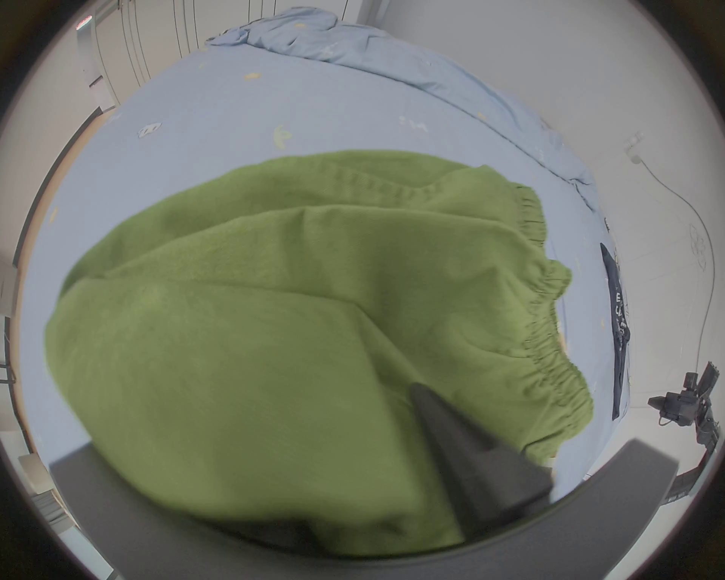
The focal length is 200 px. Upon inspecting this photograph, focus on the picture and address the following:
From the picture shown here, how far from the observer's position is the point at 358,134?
20.2cm

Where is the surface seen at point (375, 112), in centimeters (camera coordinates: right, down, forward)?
(1.8, -26.1, 22.5)

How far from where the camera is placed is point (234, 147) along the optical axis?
0.522 feet

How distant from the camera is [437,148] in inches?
9.28

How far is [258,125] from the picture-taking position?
6.80 inches

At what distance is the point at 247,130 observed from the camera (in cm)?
16.8

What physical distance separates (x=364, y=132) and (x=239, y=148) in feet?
0.493

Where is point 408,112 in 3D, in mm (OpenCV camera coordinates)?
(75, -292, 248)

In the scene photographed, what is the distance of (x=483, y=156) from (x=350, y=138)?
25.1 centimetres

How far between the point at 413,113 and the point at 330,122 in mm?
161

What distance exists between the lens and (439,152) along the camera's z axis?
23.4 centimetres

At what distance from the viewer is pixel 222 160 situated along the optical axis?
15.2cm

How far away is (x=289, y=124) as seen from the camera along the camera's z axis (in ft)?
0.599

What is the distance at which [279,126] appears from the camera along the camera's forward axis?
7.02 inches

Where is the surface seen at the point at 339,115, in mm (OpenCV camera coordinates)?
(-31, -233, 205)
